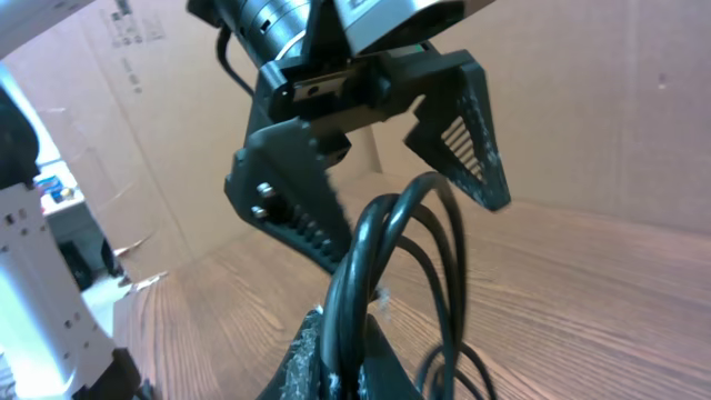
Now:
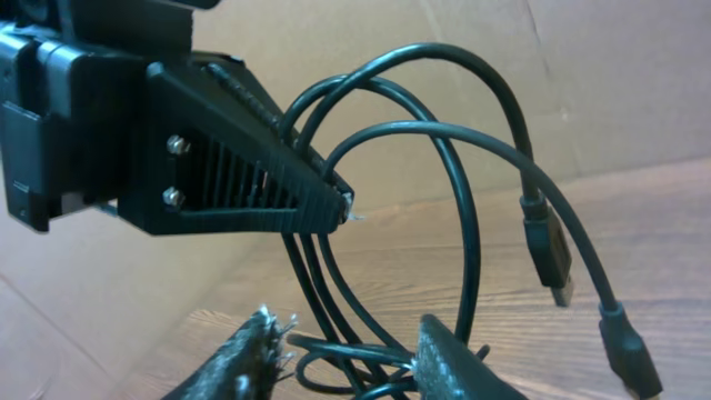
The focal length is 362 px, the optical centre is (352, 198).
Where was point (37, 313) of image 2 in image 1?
[152, 178]
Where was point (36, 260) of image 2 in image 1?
[162, 133]
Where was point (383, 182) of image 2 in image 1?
hidden
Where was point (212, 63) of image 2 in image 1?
moved
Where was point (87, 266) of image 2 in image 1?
[198, 152]
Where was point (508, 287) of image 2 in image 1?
[604, 324]
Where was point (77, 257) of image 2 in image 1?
[193, 142]
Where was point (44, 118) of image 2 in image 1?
moved
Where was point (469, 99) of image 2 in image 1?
[634, 110]
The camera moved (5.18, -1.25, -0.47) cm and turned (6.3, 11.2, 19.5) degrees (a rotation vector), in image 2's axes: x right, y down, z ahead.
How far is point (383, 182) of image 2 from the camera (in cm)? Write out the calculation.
In image 1: hidden, so can't triangulate
Estimated depth ≈ 84.8 cm
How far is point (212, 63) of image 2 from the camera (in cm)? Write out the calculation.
In image 1: it moved, so can't triangulate
Estimated depth ≈ 14.0 cm
